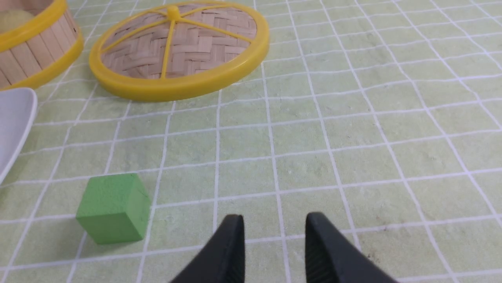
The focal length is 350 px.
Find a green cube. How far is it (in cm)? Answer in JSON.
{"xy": [114, 207], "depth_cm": 23.5}
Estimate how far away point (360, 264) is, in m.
0.082
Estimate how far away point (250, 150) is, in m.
0.312
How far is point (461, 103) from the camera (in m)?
0.329
